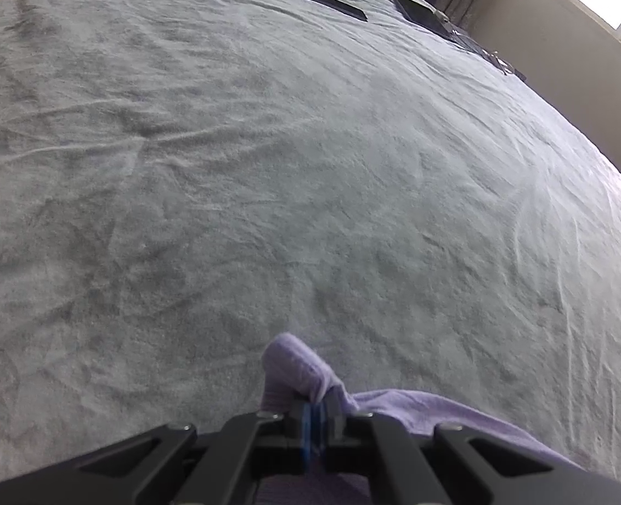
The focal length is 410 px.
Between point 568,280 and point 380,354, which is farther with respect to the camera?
point 568,280

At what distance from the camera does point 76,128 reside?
0.270 meters

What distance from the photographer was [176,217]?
0.250 m

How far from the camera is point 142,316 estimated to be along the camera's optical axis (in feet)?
0.664

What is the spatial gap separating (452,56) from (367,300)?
0.885 meters

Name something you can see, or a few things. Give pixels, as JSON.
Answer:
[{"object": "purple cloth", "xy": [300, 367]}]

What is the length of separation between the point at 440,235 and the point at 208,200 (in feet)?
0.654

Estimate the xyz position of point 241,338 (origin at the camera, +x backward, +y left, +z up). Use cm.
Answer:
(-21.5, 3.7, -4.6)

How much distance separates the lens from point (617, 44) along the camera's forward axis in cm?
158.6

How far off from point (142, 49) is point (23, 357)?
350 mm

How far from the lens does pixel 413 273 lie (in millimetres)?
302

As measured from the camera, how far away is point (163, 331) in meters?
0.202

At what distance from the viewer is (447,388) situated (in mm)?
243

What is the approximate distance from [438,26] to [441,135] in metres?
0.883

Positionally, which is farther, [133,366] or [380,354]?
[380,354]

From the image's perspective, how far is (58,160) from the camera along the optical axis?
245 millimetres

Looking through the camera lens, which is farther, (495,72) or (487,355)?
(495,72)

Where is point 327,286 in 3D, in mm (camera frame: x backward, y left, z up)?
(-262, -11, -22)
